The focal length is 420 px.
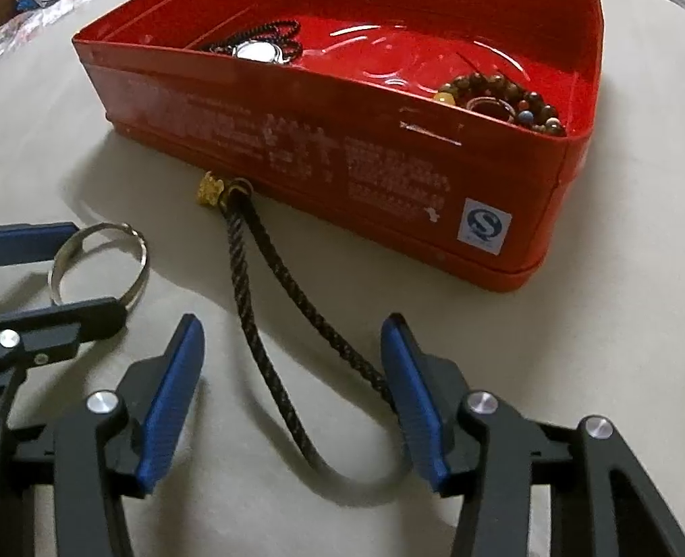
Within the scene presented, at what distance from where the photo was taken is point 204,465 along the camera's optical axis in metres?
0.114

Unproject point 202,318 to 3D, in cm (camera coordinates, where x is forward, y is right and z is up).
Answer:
(14.2, -4.9, -1.5)

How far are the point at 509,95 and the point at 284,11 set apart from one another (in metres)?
0.204

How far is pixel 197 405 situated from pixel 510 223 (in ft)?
0.365

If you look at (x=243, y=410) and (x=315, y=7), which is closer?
(x=243, y=410)

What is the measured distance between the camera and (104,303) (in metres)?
0.129

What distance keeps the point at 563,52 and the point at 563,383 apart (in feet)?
0.715

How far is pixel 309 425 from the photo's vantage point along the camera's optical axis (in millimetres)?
121

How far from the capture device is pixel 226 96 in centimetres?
13.3

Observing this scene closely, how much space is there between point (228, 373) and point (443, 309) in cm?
7.5

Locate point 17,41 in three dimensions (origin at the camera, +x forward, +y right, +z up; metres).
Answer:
(1.253, -1.522, 1.078)

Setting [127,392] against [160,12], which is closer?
[127,392]

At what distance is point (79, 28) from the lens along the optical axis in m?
0.349

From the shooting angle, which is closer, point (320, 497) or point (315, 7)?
point (320, 497)

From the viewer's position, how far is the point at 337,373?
12.9 centimetres

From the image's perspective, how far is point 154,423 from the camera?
0.075m

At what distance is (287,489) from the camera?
0.110 metres

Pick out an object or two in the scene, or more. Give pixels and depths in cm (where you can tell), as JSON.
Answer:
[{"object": "braided black cord", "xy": [278, 391]}, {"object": "pale pendant", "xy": [258, 48], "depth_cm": 21.1}, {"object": "beaded bracelet", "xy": [501, 104]}]
